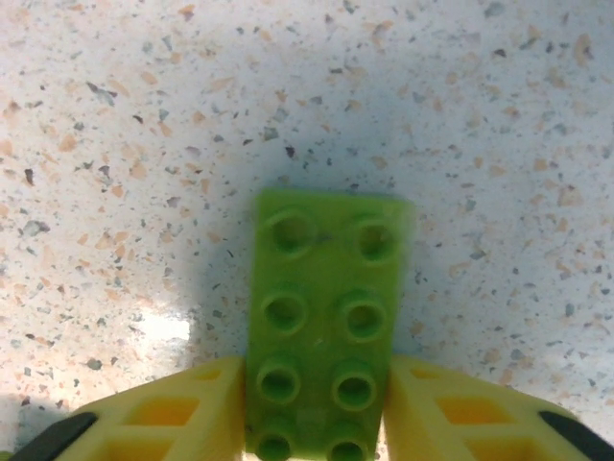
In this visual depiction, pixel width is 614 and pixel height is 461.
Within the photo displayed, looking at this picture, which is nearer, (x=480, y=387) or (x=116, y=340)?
(x=480, y=387)

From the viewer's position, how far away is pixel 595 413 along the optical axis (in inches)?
3.68

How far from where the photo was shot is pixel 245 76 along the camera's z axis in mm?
78

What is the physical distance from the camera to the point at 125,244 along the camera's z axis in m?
0.087

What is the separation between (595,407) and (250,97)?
11.2 centimetres

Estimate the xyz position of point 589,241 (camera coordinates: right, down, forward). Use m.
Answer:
(0.063, 0.002, 0.084)

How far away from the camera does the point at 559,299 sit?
87 mm

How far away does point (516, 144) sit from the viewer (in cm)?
7.9

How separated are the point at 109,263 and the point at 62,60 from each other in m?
0.045

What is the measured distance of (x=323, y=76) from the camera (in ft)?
0.255

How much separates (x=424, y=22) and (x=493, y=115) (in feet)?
0.078

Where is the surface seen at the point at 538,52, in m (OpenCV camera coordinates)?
(0.047, -0.037, 0.075)

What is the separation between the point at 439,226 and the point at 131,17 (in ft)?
0.258

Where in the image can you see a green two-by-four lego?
(326, 327)

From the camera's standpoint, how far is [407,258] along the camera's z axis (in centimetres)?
8.6

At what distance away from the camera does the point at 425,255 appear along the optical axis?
0.281 ft
